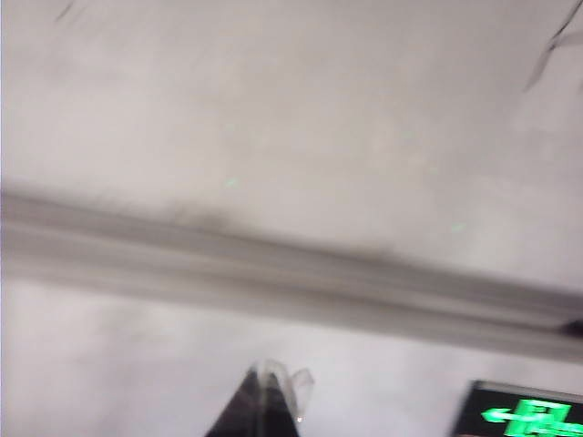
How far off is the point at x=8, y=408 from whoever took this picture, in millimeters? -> 477 millimeters
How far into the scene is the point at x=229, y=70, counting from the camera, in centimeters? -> 38.5 centimeters
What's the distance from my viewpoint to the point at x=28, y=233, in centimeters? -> 41.5 centimeters
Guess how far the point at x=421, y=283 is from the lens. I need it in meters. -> 0.480 meters
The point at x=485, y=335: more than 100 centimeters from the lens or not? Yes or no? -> No
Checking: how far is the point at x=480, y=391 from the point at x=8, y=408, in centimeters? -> 56.4 centimeters
